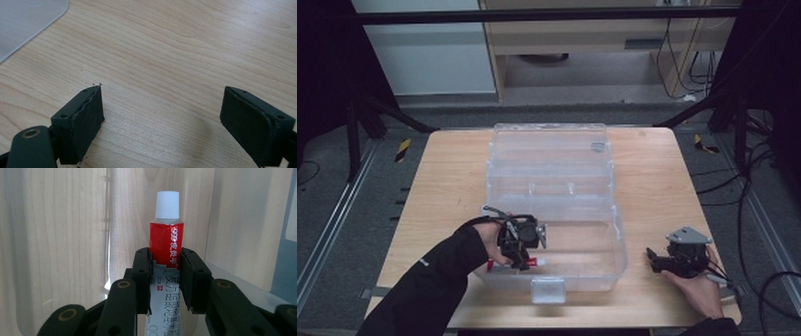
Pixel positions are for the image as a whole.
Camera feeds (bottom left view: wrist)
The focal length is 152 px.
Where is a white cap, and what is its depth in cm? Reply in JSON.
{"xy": [167, 205], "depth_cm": 9.1}
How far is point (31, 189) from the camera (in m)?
0.12
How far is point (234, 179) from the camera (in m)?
0.13
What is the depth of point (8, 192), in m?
0.12
